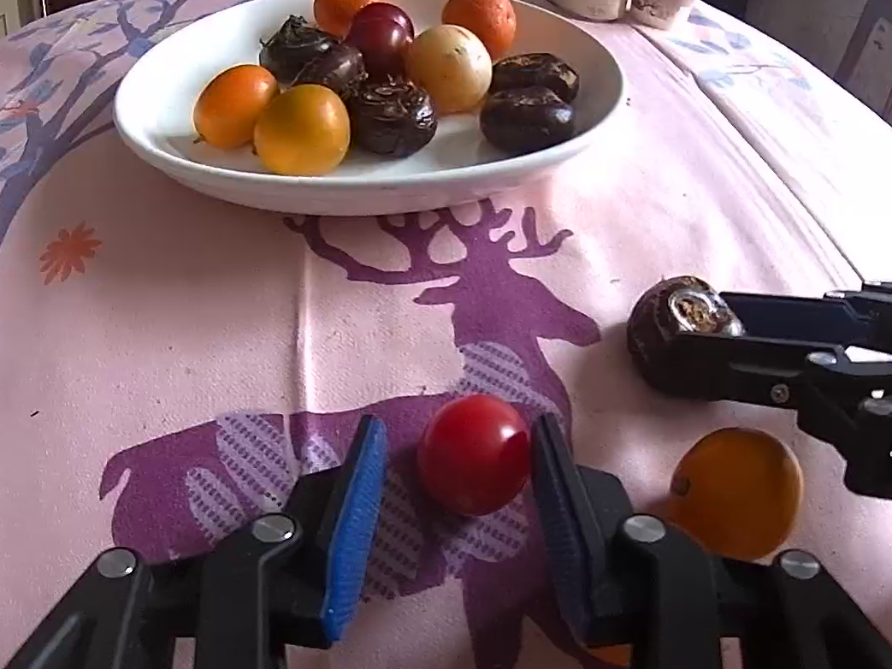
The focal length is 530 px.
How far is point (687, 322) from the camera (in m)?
0.151
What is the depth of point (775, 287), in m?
0.195
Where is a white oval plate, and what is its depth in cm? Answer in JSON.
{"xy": [551, 156], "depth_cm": 17.5}
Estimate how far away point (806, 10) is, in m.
1.099
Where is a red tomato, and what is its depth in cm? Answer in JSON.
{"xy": [472, 455], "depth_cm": 11.4}
